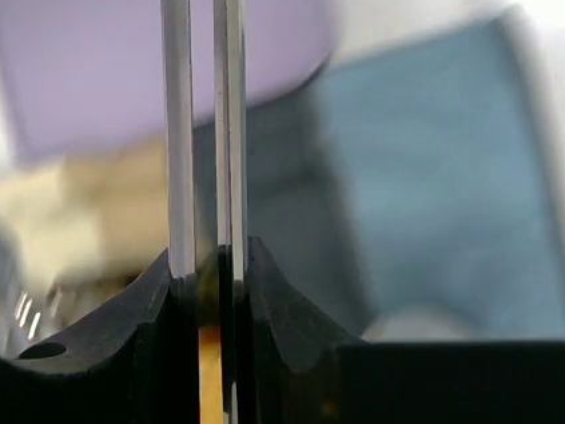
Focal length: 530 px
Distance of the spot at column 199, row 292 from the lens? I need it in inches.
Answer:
~4 inches
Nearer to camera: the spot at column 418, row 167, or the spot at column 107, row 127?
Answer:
the spot at column 418, row 167
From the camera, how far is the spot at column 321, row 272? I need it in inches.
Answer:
~14 inches
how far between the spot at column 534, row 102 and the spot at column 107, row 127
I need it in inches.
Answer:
~12 inches
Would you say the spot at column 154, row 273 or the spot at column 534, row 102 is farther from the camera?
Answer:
the spot at column 534, row 102
